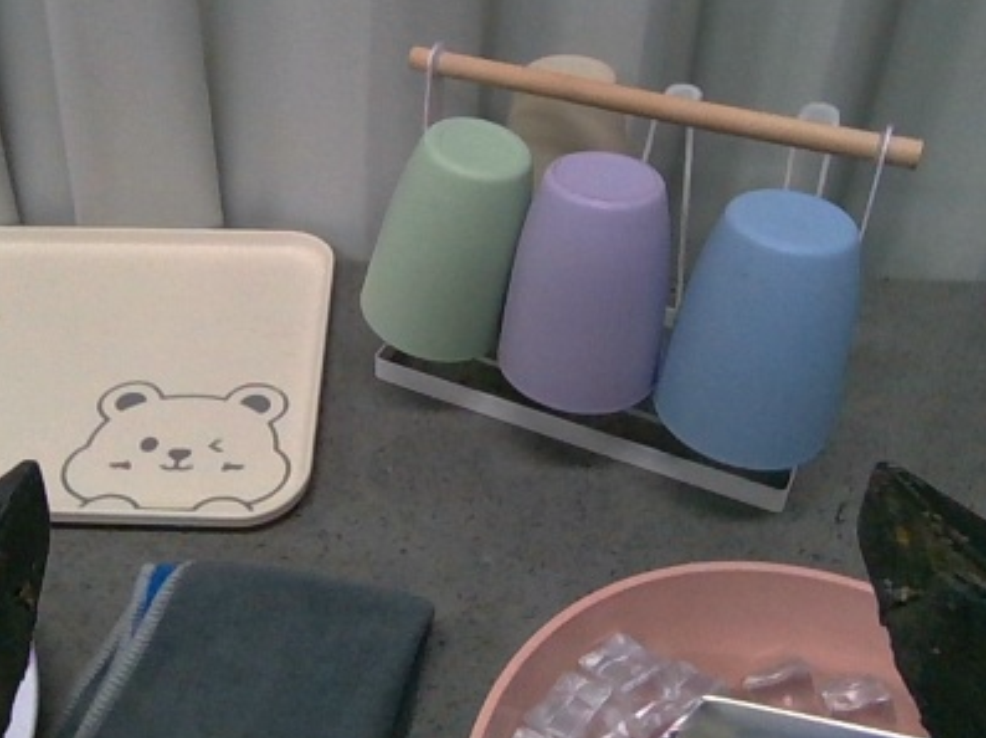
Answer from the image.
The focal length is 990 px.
Input: From the wrist camera, does the dish rack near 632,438 show up left or right of the gripper? Answer in JSON.
Output: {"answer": "right"}
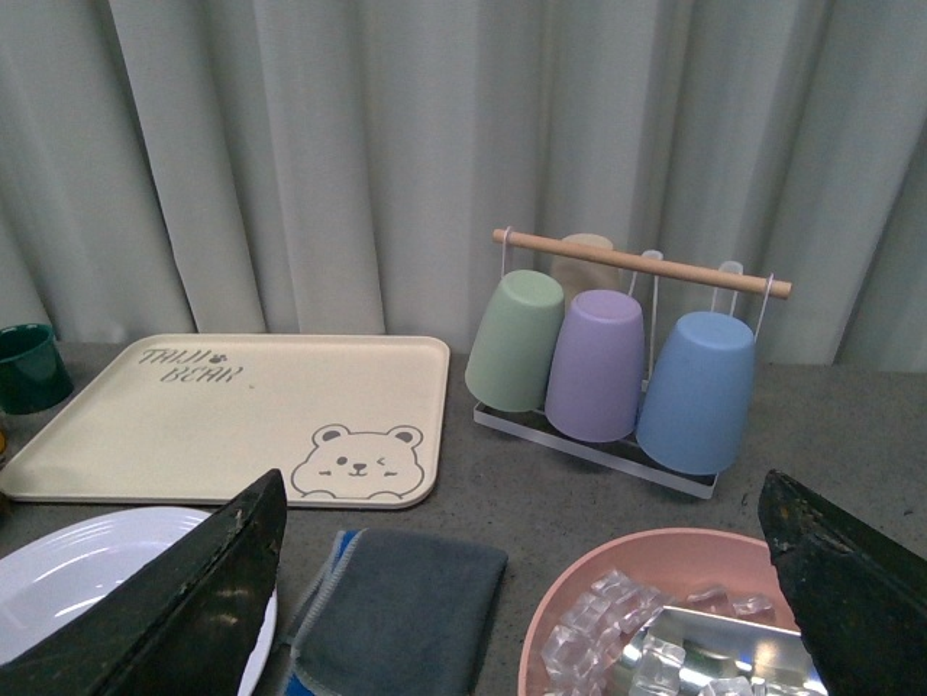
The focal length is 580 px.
Input: From the wrist camera, does the plate near 65,572 show up left or right of the gripper? Answer in JSON.
Output: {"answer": "left"}
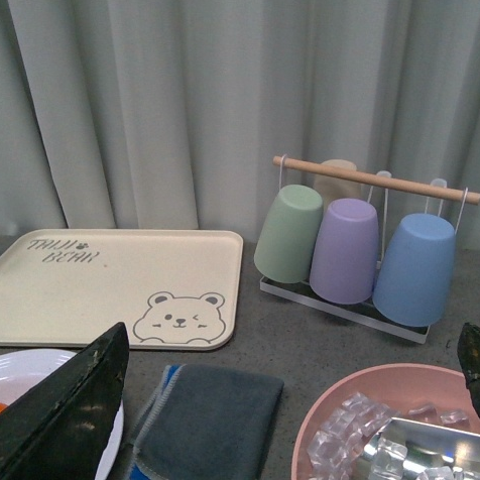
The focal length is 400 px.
Input: From the wrist camera, does the dish rack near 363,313 show up left or right of the gripper? Answer in JSON.
Output: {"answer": "right"}
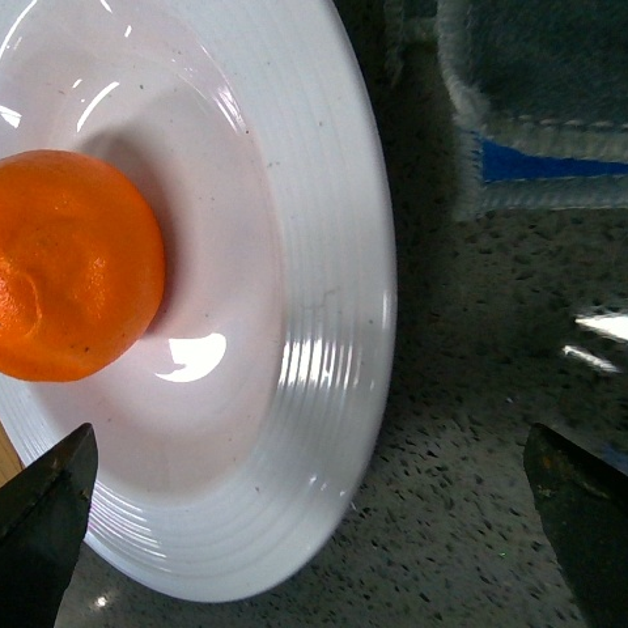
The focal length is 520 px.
Input: From the wrist camera, does the orange show up left or right of the gripper? Answer in JSON.
Output: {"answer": "left"}
